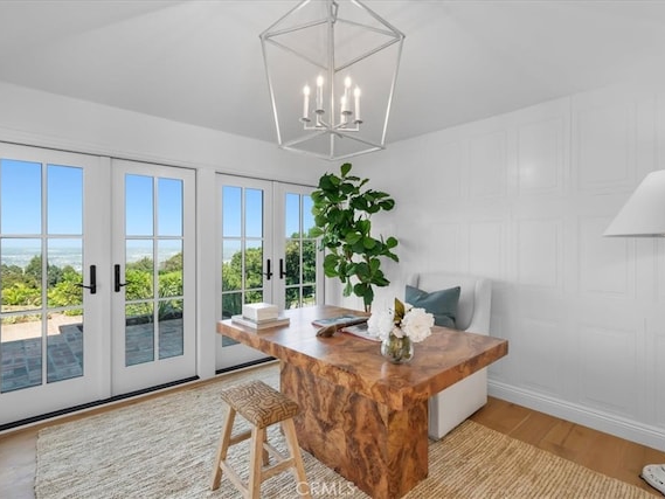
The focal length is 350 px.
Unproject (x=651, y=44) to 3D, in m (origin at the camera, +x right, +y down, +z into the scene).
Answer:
(1.85, -1.19, 2.03)

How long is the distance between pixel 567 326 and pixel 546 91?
5.72 feet

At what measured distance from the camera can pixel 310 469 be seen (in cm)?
198

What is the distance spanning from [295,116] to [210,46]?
1.01m

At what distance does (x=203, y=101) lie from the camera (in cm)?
284

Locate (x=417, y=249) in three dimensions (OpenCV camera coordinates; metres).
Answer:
(0.88, 0.00, 3.61)

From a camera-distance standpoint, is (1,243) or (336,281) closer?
(1,243)

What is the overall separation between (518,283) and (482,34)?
1.85 meters

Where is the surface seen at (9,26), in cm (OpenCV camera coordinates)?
(-169, -117, 185)

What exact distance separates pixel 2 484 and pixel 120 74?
2548mm

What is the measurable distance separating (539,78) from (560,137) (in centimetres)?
48

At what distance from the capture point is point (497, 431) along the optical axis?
2.41 metres

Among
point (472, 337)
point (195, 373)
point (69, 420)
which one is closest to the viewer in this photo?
point (472, 337)

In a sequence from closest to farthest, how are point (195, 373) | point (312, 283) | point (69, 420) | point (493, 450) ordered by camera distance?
point (493, 450)
point (69, 420)
point (195, 373)
point (312, 283)

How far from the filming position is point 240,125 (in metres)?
3.30

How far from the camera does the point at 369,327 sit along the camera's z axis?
150 cm

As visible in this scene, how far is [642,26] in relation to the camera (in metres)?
1.91

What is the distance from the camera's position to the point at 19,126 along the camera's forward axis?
2.44 meters

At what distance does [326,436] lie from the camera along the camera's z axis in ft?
6.54

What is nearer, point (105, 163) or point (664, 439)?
point (664, 439)

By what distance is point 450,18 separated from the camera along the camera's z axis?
2044 mm

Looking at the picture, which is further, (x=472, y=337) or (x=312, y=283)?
(x=312, y=283)

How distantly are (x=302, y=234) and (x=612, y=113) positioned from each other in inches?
117
